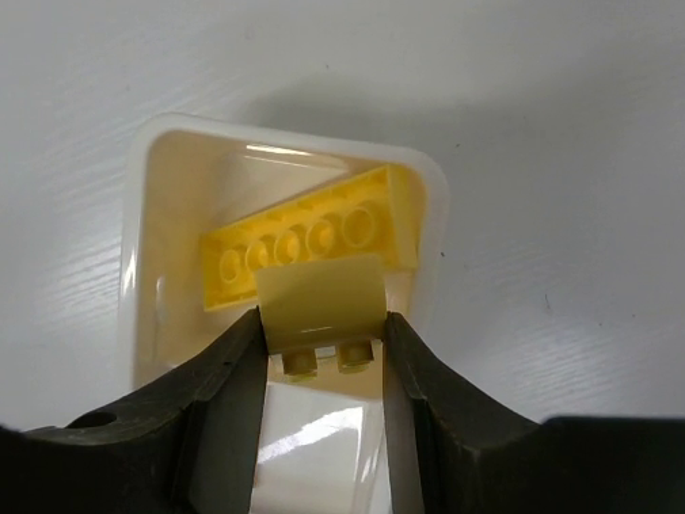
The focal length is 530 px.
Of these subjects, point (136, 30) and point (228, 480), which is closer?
point (228, 480)

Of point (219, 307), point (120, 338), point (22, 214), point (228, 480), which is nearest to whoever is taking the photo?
point (228, 480)

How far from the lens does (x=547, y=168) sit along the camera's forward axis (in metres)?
0.21

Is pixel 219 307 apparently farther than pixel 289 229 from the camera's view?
Yes

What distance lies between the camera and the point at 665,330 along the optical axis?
22.1cm

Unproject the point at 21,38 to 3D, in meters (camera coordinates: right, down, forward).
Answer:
(-0.131, -0.089, 0.216)

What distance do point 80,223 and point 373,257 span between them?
157 millimetres

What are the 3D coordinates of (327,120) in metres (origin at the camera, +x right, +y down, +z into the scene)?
(-0.006, -0.055, 0.214)

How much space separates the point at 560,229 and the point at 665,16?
8.7 cm

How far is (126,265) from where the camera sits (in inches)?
6.67

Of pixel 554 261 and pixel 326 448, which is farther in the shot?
pixel 326 448

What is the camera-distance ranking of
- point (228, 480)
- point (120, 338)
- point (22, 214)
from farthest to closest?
1. point (22, 214)
2. point (120, 338)
3. point (228, 480)

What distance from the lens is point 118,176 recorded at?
0.23m

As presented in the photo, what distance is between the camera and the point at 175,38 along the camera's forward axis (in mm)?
211

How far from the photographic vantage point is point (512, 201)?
8.44 inches

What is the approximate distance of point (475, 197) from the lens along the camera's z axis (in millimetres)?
215

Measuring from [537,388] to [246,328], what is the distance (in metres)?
0.15

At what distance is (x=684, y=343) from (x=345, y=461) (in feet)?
0.51

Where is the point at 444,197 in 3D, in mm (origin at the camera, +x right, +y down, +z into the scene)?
(29, -17, 153)

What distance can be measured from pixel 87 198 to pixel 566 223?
20.1 centimetres

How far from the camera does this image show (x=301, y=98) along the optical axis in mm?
213

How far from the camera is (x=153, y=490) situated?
0.198 ft

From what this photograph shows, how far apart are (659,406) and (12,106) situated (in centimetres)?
30.4
